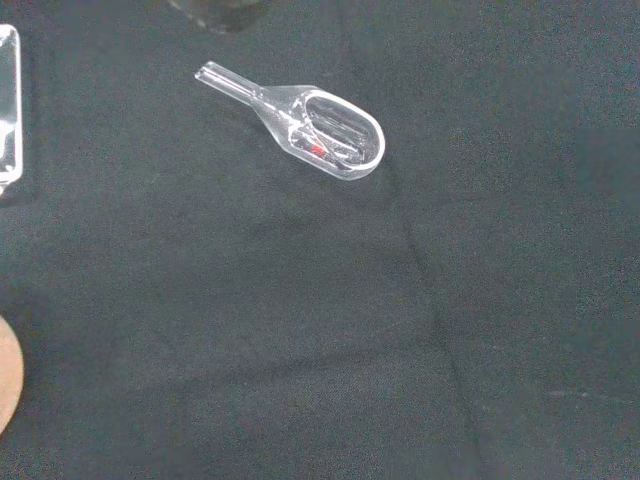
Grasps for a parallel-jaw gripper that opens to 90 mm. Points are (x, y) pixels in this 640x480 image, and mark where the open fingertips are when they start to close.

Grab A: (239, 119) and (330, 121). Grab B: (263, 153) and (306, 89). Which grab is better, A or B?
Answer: B

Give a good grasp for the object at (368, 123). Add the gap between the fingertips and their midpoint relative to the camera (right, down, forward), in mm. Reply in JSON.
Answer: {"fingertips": [[263, 173], [317, 77]], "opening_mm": 69, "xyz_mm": [-16, -62, 320]}

